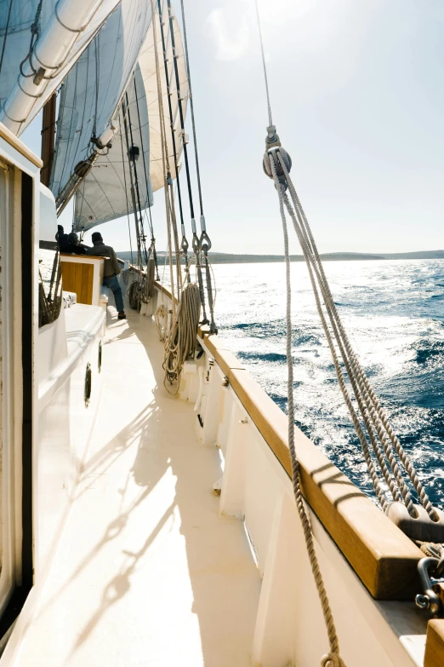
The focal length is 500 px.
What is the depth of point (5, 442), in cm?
240.6
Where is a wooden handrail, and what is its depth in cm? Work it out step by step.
Pixel: (327, 490)
Edges: (156, 283), (413, 595)
Size in pixels = sqrt((413 - 156)^2 + (595 - 283)^2) = 404 px
Physical size: about 179.5 cm
Distance from the camera = focal length * physical size / size in pixels = 500 * 179.5 / 404 = 222.2 cm
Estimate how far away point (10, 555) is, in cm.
250.5
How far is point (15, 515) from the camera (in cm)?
247.8
